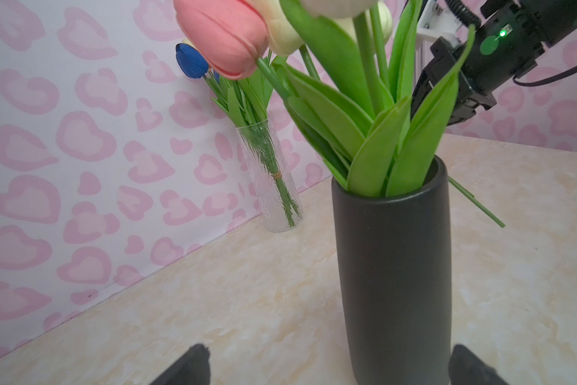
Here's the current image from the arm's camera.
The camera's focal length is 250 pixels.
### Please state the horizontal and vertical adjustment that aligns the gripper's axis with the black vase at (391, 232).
3.7 cm to the right, 2.0 cm up

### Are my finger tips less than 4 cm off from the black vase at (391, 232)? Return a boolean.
False

